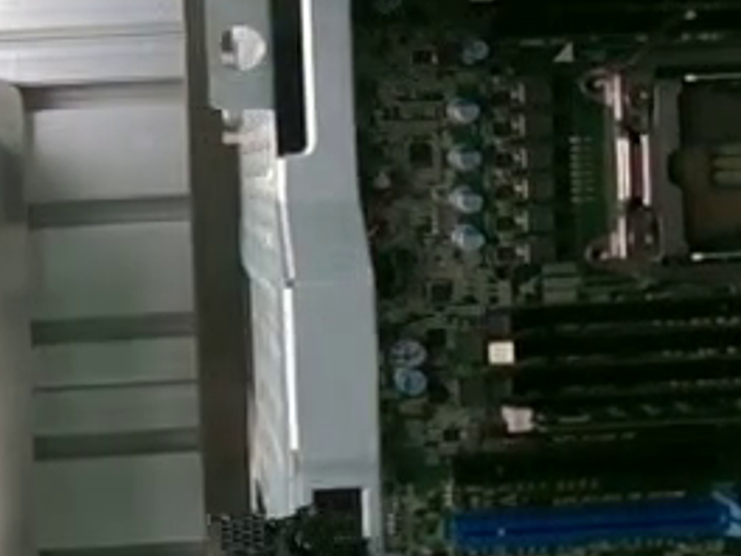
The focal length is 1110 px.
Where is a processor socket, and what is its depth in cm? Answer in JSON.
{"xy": [736, 141], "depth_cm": 36.2}
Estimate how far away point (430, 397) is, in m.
0.363
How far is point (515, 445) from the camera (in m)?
0.363
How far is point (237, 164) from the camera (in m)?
0.357
